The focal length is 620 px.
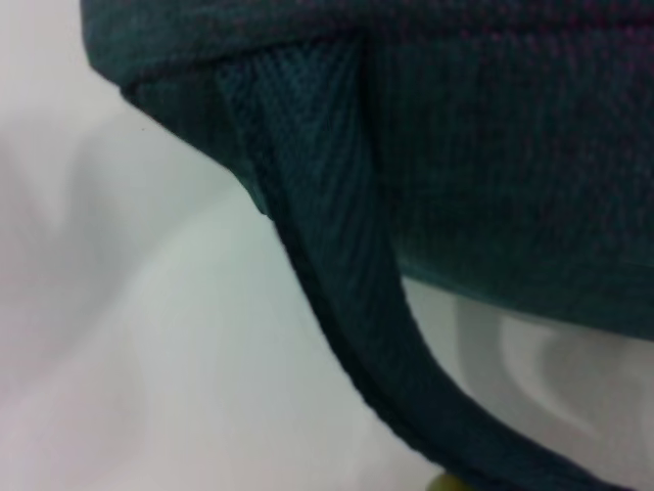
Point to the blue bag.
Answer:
(492, 153)

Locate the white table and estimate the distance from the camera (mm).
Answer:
(153, 358), 240 mm

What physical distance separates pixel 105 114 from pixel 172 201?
6.4cm

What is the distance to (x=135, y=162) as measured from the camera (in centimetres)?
28.3

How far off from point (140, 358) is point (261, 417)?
5.3 centimetres

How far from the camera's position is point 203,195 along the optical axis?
0.892 ft

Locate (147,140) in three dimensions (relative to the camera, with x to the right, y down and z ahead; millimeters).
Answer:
(-86, -49, 288)

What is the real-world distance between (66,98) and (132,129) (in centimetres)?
4.1

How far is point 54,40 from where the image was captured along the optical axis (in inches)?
12.65

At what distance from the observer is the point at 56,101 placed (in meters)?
0.303

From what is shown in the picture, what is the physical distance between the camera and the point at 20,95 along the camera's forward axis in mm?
307

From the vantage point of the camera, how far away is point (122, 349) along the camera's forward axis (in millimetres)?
243

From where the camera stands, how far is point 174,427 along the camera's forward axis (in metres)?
0.229

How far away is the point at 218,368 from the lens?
23.6cm

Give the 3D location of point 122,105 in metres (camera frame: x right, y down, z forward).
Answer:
(-0.100, -0.067, 0.296)

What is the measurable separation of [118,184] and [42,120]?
5.8cm
